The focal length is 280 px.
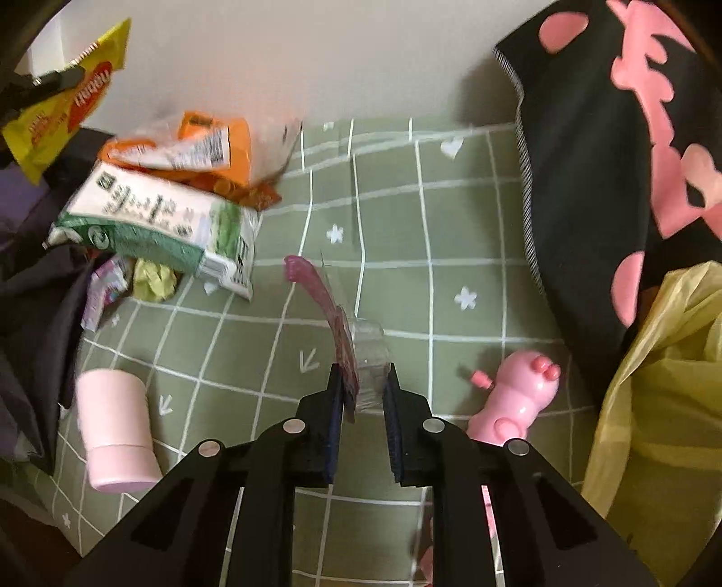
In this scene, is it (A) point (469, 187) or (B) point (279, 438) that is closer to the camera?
(B) point (279, 438)

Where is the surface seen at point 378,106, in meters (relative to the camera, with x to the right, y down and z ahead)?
(0.015, -0.167, 0.194)

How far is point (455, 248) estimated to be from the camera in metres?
0.166

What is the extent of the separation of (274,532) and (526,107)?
0.191m

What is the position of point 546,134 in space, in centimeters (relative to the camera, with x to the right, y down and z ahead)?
(9.0, -8.2, 9.5)

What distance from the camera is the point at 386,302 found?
0.180 metres

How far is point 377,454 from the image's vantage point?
0.131m

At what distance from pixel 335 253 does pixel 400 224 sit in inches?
2.06

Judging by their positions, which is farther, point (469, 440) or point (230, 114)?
point (230, 114)

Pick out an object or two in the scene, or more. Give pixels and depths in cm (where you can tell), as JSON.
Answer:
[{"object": "thin yellow plastic bag", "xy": [668, 407]}, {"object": "orange-and-clear wrapper", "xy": [199, 149]}, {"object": "green grid-patterned quilt", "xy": [451, 226], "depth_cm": 16.3}, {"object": "smooth pink cylindrical cup", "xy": [115, 429]}, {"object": "glossy green-and-white snack bag", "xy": [154, 226], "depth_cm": 13.9}, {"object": "pink plastic toy", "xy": [519, 398], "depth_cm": 12.1}]

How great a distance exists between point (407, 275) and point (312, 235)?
81mm

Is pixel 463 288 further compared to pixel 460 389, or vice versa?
pixel 463 288

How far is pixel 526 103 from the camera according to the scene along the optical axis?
100 mm

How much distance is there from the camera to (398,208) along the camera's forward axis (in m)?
0.178

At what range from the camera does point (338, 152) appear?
0.199 m

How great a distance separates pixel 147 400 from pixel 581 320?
0.269 meters

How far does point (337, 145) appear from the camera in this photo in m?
0.200

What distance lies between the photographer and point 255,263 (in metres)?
0.206
